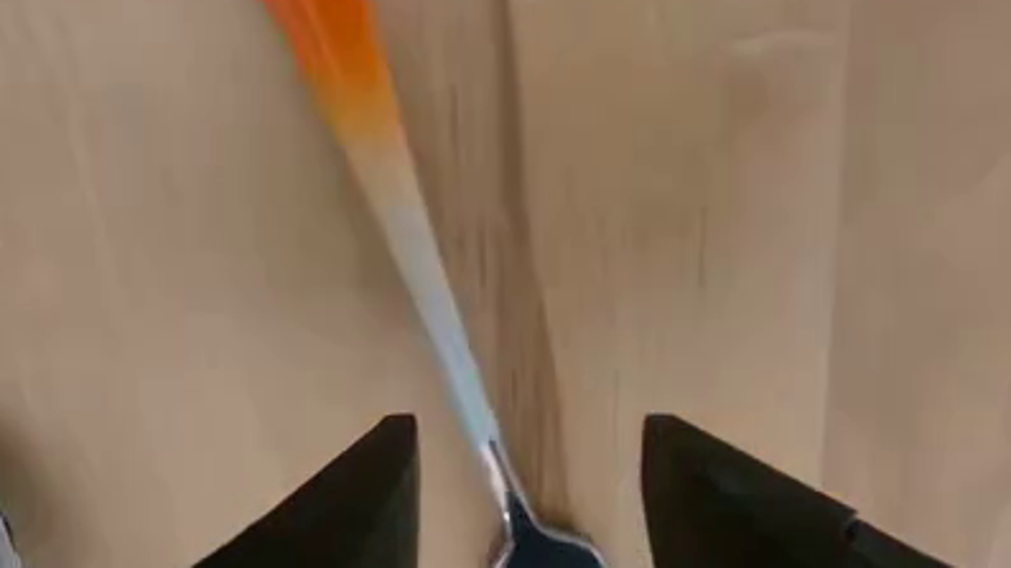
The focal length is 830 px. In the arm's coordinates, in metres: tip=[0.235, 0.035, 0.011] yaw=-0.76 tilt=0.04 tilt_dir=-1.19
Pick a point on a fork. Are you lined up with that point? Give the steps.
Fork: at (416, 276)
Where the gripper would land: (527, 384)
Gap right in the image ≈ -0.016 m
Gap up in the image ≈ 0.018 m
Image right, in the arm's axes = (cos(yaw), sin(yaw)) = (cos(-0.76), sin(-0.76)) = (0.725, -0.689)
Image up, in the arm's axes = (-sin(yaw), cos(yaw)) = (0.689, 0.725)
Move = gap right × image right + gap up × image up = -0.016 × (0.725, -0.689) + 0.018 × (0.689, 0.725) = (0.001, 0.024) m
New position = tip + move = (0.235, 0.035) + (0.001, 0.024) = (0.236, 0.059) m
Distance to move = √(0.001² + 0.024²) = 0.024 m
Lined up (within 0.02 m)? 0.024 ≥ 0.02, so no
